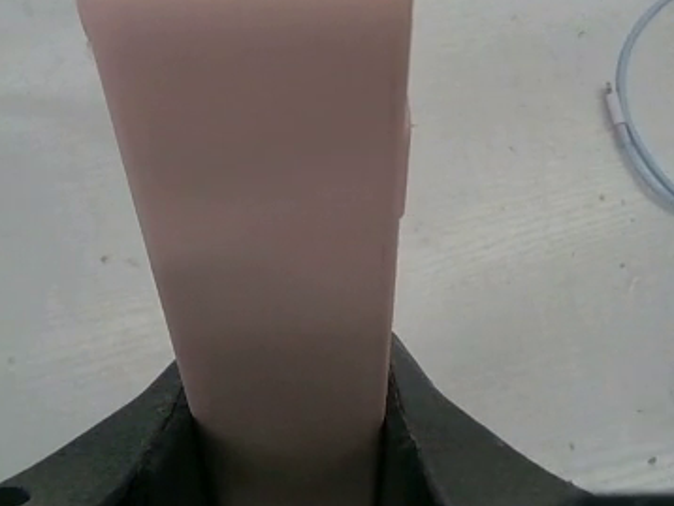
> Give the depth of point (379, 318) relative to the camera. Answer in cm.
approx. 8.8 centimetres
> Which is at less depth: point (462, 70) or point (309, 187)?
point (309, 187)
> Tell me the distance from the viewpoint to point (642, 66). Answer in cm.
approx. 32.8 centimetres
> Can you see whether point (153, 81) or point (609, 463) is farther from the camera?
point (609, 463)
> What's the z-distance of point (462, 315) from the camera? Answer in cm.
approx. 30.8 centimetres
